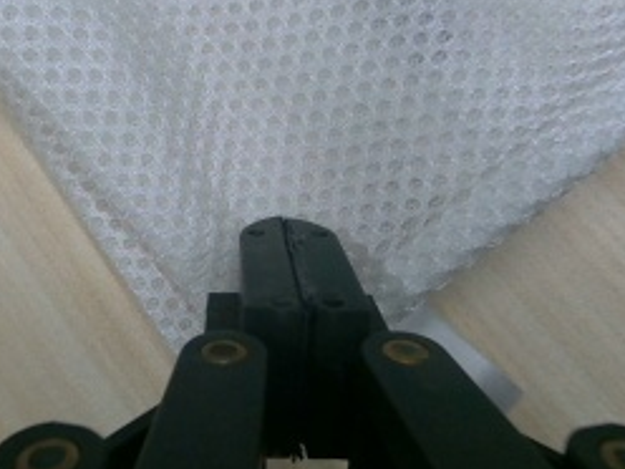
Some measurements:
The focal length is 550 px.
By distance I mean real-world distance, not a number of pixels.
Between the point at (462, 223) and the point at (366, 127), the distance is 1.1 inches.
In this image, the depth of the point at (462, 223) is roughly 4.1 inches.
The point at (467, 351) lies at roughly 4.5 inches from the camera.
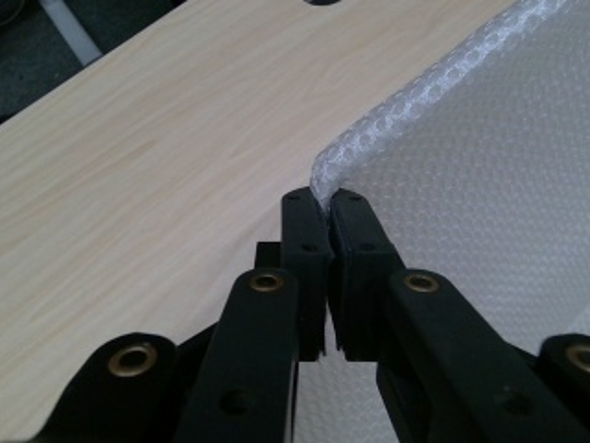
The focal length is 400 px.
Between the point at (264, 205) and the point at (347, 78), the distance is 4.9 inches.
In this image, the depth of the point at (174, 56) is roughly 13.6 inches.
The point at (423, 327) lies at roughly 2.5 inches from the camera.
